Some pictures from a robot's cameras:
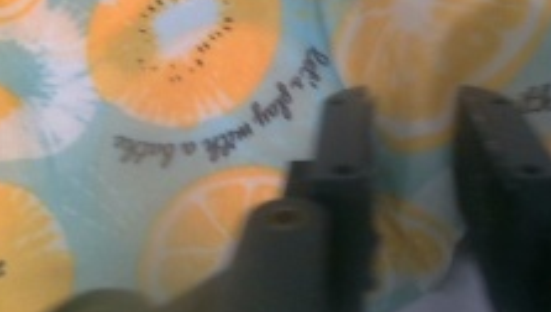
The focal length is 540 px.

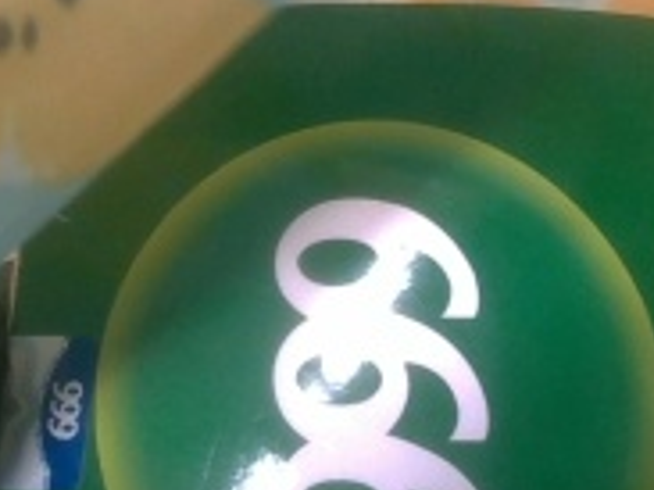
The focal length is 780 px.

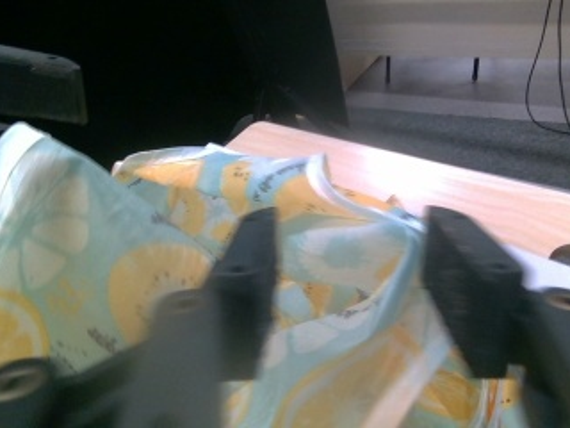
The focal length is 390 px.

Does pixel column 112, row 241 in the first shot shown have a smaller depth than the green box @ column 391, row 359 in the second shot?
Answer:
no
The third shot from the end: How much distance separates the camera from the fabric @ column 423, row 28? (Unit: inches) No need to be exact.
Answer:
4
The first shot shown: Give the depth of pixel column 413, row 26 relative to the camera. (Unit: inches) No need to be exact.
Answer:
4
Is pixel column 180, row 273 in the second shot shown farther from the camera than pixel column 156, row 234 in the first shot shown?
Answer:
no
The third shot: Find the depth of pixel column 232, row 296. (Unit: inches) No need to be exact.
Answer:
3
